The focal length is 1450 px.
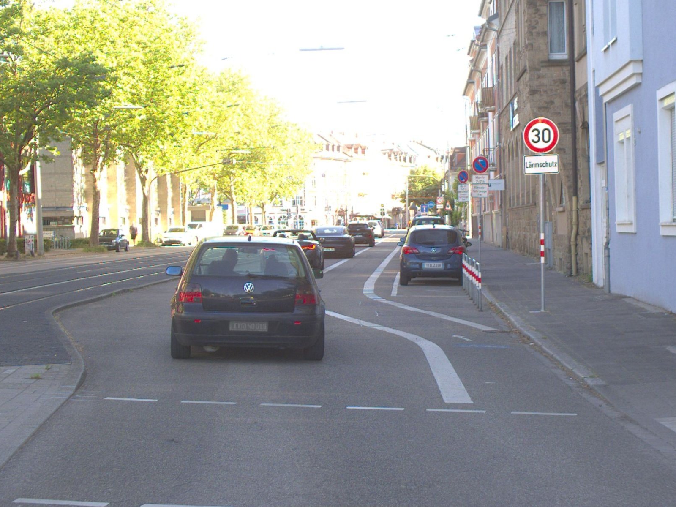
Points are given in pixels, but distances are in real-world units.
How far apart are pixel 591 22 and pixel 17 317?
60.5ft

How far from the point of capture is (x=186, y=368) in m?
15.3

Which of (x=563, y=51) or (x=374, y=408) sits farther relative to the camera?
(x=563, y=51)

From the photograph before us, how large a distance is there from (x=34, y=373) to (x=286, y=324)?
2.73 metres

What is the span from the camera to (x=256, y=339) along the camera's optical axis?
1508cm

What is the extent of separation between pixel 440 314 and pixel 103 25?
49.4 metres

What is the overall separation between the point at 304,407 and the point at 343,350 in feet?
18.5

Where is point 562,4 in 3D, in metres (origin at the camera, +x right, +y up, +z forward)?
(5.71, 6.29, 36.65)

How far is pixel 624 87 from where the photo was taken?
26.8m

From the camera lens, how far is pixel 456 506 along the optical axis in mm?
8137

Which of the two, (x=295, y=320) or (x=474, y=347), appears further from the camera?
(x=474, y=347)

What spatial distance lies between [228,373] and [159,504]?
6.85 meters

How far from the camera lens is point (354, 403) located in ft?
41.5

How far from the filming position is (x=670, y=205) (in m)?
23.2

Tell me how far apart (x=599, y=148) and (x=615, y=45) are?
7.83 m

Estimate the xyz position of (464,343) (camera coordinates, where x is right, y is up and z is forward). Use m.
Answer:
(1.68, -1.19, 19.25)

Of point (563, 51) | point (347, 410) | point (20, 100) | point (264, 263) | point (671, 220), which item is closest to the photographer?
point (347, 410)

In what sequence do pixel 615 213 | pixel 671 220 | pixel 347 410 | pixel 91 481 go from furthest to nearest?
pixel 615 213 → pixel 671 220 → pixel 347 410 → pixel 91 481

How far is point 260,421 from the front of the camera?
449 inches

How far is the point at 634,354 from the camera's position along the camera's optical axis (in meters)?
16.8

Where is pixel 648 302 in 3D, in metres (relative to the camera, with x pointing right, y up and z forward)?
(5.39, -0.84, 25.10)

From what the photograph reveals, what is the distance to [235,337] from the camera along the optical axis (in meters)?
15.1

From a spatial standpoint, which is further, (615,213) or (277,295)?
(615,213)
